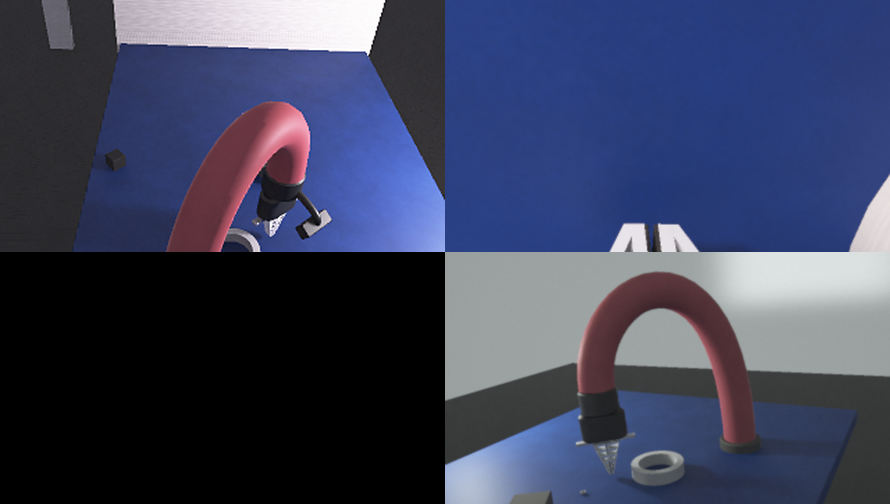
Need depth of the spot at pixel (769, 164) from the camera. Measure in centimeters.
11.5 centimeters

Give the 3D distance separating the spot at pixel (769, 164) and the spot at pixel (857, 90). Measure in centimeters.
1.9 centimeters

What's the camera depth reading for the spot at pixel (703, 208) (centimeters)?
11.8 centimeters

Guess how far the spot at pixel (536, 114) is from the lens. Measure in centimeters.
10.4 centimeters

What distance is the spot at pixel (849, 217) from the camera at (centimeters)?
12.3 centimeters

